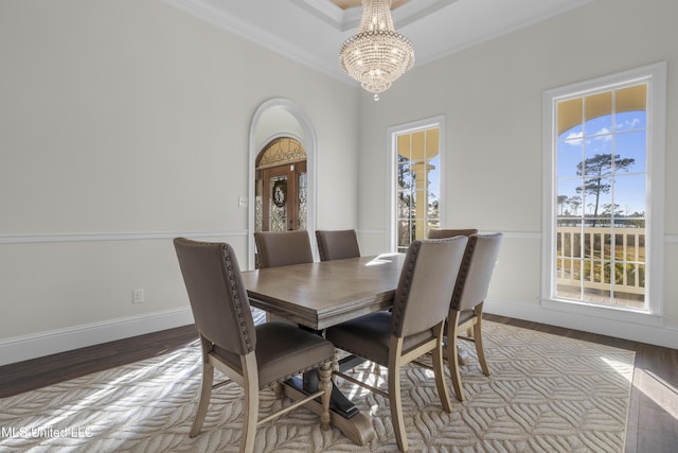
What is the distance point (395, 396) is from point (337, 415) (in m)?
0.33

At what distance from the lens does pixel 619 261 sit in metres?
3.16

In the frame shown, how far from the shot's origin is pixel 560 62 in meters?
3.32

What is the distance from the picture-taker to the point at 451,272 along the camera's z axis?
1.70m

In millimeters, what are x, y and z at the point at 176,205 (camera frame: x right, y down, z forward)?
(-1550, -202, 3234)

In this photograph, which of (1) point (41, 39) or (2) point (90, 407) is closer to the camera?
(2) point (90, 407)

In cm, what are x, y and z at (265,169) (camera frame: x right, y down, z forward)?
(-156, -121, 720)

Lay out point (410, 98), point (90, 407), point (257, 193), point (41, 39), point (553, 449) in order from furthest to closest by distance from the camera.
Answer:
point (257, 193), point (410, 98), point (41, 39), point (90, 407), point (553, 449)

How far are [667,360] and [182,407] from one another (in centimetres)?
336

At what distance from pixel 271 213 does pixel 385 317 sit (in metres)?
5.53

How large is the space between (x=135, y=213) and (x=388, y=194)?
3088 millimetres

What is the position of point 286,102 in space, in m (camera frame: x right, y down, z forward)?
(-0.64, -1.51, 4.13)

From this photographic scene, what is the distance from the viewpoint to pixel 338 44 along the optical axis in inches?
161

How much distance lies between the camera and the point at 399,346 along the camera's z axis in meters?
1.53

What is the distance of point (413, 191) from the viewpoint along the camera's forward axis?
465 centimetres

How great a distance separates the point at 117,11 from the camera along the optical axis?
9.32 feet

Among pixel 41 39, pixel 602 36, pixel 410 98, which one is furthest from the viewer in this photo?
pixel 410 98

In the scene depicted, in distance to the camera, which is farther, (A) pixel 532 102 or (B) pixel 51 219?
(A) pixel 532 102

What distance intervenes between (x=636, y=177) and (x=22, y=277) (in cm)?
504

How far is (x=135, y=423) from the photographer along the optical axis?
5.67ft

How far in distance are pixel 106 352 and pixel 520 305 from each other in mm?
3832

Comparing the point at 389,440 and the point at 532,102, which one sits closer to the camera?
the point at 389,440

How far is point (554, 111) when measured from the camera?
3.38 m
